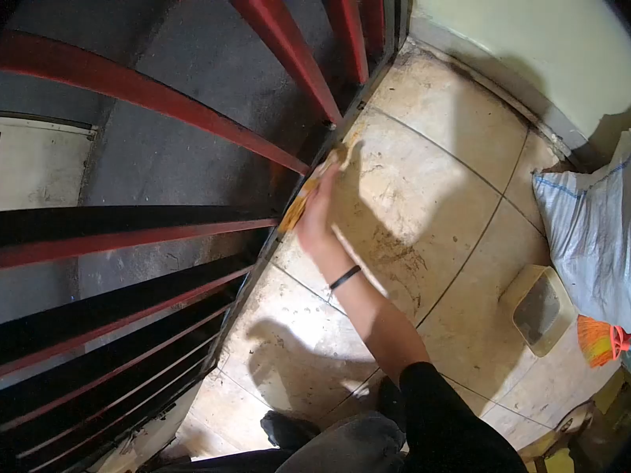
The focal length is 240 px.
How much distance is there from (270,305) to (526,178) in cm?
65.5

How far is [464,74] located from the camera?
36.9 centimetres

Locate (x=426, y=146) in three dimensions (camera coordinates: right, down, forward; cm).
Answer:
(22.3, -18.0, 42.4)

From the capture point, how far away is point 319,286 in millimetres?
508

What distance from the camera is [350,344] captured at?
0.50 m

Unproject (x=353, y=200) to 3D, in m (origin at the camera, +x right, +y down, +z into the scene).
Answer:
(0.074, -0.071, 0.473)

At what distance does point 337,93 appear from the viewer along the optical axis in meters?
0.35

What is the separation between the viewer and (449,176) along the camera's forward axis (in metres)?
0.42

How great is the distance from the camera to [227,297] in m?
0.45

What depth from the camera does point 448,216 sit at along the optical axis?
425 mm

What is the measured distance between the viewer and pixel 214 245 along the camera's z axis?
67.0 cm

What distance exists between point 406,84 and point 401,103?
0.173 ft

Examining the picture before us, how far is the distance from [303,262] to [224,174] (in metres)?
0.37

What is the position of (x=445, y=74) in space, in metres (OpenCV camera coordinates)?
(0.289, -0.355, 0.387)

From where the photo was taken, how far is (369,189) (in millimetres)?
461

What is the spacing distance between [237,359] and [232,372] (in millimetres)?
60
